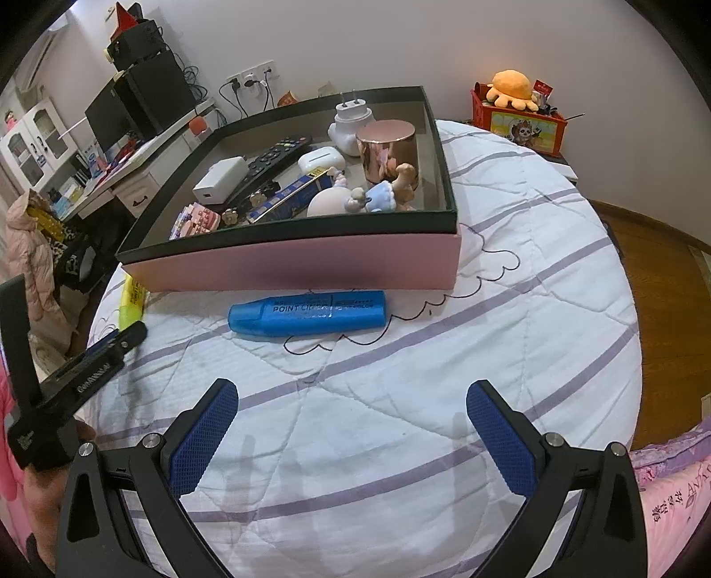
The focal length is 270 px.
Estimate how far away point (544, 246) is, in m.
0.158
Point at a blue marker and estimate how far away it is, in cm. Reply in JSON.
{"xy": [307, 314], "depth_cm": 16.0}
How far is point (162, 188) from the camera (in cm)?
23.2
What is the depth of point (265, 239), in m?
0.146
